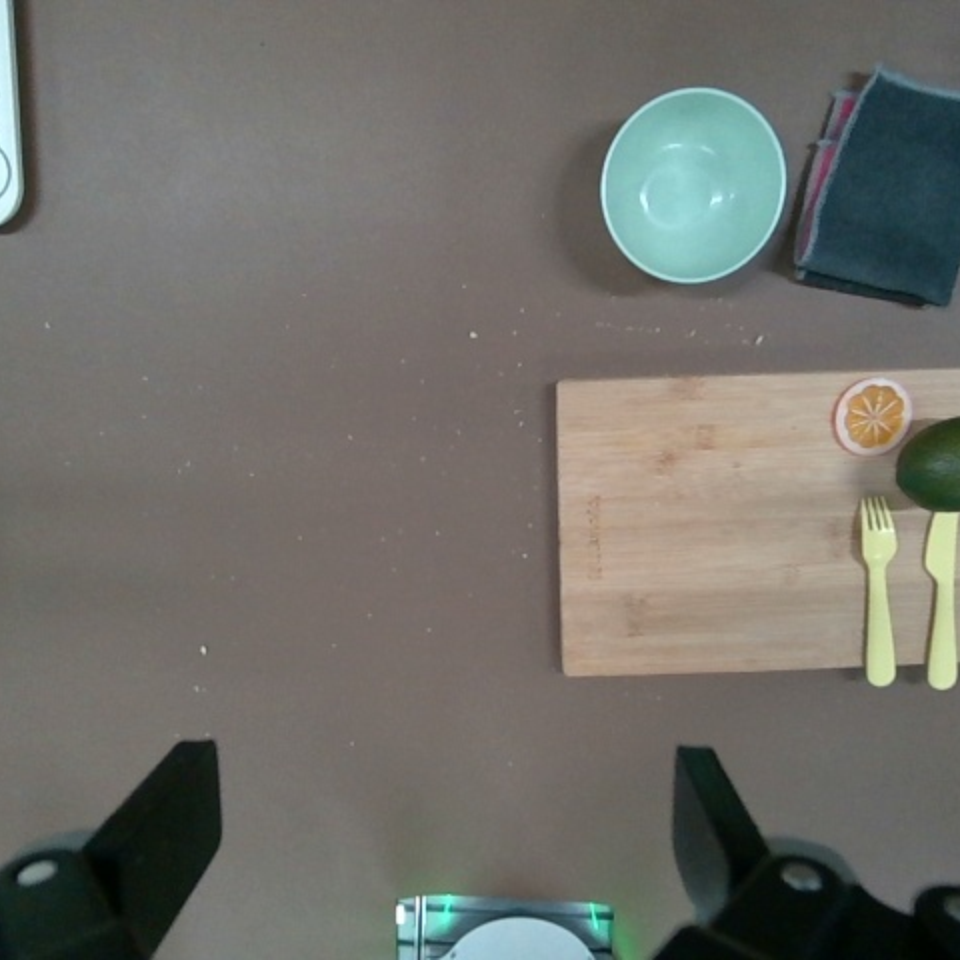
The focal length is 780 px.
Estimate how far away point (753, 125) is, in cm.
48.8
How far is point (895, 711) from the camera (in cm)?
63.7
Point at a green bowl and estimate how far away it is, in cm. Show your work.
Location: (693, 171)
Endpoints: (693, 89), (693, 283)
Size in pixels = 283 - 89 = 194 px
Real size ~ 12.0 cm
Depth = focal length * real size / size in pixels = 780 * 12.0 / 194 = 48.2 cm
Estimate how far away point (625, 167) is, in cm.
51.8
